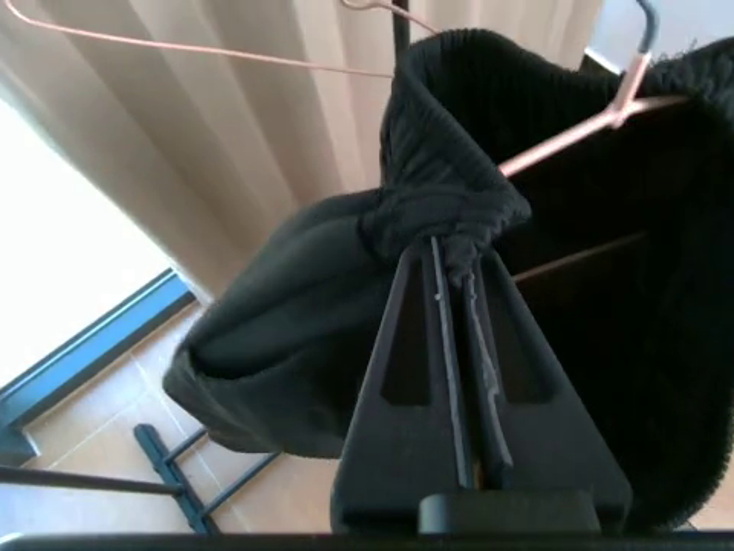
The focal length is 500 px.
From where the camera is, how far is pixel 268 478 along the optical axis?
1.220 metres

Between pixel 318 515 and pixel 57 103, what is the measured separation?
96.6cm

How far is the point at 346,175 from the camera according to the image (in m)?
1.177

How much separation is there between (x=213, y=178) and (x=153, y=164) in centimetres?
11.5

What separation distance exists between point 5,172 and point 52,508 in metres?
0.785

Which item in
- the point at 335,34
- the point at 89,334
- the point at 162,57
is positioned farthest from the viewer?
the point at 89,334

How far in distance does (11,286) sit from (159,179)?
2.011 feet

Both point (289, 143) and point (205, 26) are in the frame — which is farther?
point (289, 143)

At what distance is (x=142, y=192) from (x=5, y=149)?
0.356 meters

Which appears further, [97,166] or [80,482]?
[80,482]

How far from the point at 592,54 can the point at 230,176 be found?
1359 millimetres

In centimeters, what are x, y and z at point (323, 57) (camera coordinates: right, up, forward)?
(-7.6, 39.1, 89.8)

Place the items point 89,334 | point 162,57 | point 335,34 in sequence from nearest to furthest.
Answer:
point 162,57 → point 335,34 → point 89,334

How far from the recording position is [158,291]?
1.486m

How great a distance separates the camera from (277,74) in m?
0.878

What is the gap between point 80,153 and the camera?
0.744m

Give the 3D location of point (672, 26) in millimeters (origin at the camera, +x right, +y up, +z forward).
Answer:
(850, 694, 1300)

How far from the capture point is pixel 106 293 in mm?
1435

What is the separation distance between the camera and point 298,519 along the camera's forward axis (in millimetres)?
1171

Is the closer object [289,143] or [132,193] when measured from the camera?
[132,193]

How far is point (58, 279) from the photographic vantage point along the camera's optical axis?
4.311 ft

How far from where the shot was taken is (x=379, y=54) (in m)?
1.022

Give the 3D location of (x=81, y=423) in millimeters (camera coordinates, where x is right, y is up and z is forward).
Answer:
(-738, -385, 1357)
